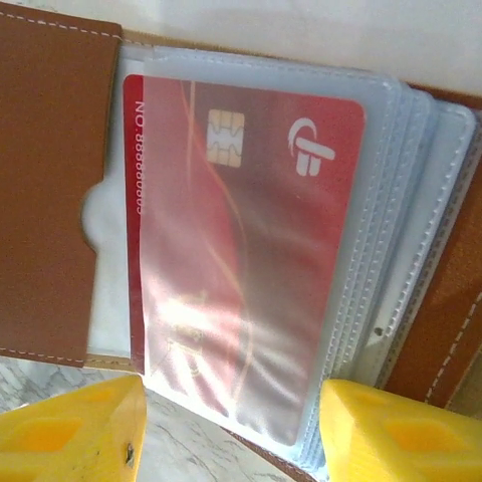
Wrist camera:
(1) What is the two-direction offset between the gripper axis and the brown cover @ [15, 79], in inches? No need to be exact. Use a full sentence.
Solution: To line the gripper up with the brown cover @ [15, 79] in its own frame, it should move 2 inches left and 3 inches up.
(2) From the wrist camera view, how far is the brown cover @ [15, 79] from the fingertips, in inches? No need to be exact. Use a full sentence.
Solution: The Euclidean distance from the gripper fingertips to the brown cover @ [15, 79] is 4 inches.
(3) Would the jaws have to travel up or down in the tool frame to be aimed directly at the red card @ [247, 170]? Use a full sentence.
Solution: In gripper coordinates, pointing straight at the red card @ [247, 170] requires the gripper to move up.
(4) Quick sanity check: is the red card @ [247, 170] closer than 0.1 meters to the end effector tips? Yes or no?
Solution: Yes
